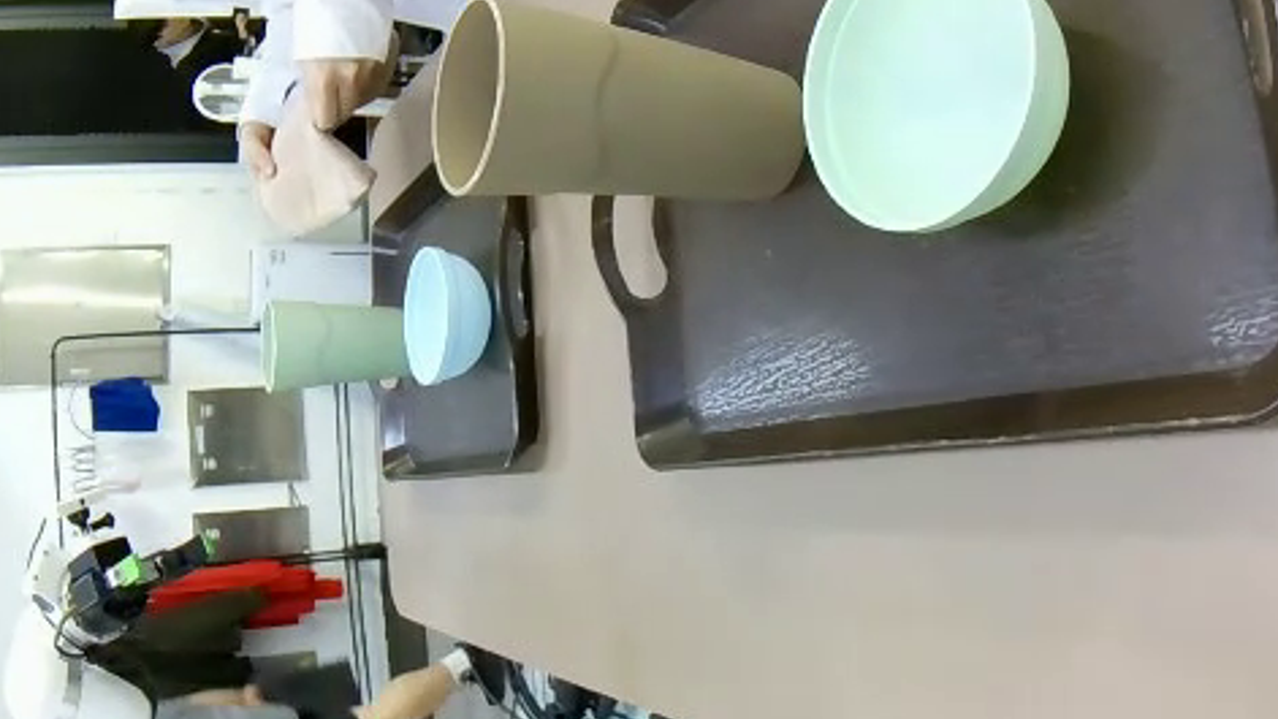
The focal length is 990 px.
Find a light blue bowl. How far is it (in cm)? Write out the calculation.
Location: (446, 288)
Edges: (447, 253), (447, 378)
Apparent span = 378 - 253 = 125 px
Actual span: about 10.1 cm
Distance from the camera = focal length * actual span / apparent span = 990 * 10.1 / 125 = 80.0 cm
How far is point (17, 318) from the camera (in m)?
3.511
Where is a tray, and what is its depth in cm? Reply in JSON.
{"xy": [1138, 297], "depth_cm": 31.4}
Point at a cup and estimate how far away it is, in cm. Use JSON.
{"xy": [554, 101], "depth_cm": 36.7}
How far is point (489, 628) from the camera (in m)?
0.876
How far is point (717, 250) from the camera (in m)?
0.523
